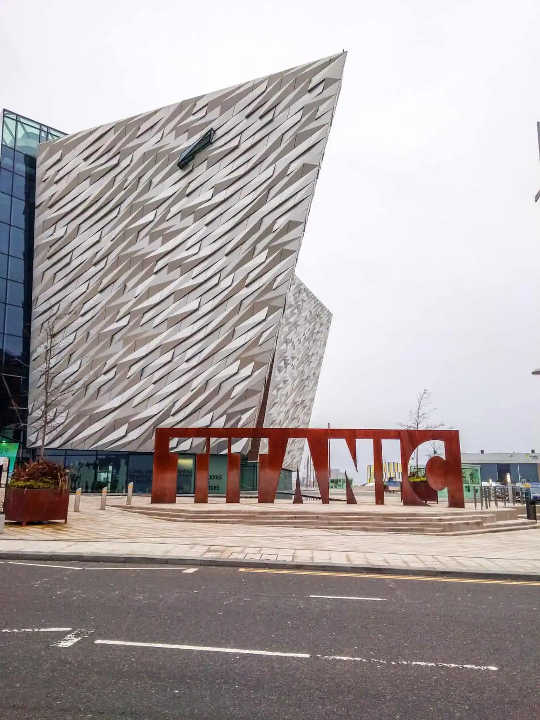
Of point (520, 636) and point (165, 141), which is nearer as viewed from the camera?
point (520, 636)

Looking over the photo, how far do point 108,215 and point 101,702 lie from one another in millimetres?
41074

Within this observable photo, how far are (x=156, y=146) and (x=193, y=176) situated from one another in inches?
176

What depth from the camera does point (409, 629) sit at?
666 cm

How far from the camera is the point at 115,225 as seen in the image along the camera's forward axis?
40844 mm

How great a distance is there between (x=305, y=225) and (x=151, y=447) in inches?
730

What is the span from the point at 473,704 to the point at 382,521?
54.9 feet

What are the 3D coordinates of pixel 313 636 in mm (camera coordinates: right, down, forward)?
(515, 3260, 6250)

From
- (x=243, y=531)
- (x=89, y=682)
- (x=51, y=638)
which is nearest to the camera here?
(x=89, y=682)

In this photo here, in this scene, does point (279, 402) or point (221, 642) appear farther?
point (279, 402)

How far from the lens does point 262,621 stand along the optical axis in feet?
22.4

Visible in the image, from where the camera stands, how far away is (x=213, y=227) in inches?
1479

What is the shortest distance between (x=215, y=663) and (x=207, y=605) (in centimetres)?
250

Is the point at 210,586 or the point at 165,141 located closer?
the point at 210,586

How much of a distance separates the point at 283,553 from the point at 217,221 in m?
29.0

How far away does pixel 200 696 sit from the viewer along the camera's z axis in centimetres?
445

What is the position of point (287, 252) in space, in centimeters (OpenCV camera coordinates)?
(113, -714, 3503)

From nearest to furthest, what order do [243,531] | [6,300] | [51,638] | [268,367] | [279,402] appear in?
[51,638] < [243,531] < [268,367] < [6,300] < [279,402]

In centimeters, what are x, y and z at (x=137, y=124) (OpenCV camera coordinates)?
(-1027, -1827, 4112)

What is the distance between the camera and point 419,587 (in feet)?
31.2

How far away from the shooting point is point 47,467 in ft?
58.6

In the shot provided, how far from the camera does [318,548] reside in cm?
1396

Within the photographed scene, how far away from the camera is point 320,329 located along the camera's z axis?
64.9 metres
